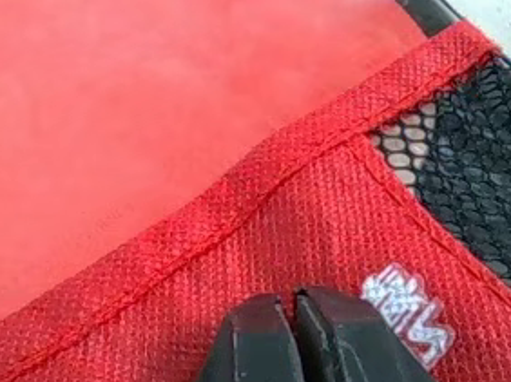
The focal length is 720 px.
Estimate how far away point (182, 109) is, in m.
0.14
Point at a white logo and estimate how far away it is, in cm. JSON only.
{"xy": [395, 294], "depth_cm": 10.6}
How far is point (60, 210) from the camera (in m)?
0.12
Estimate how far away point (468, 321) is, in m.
0.10
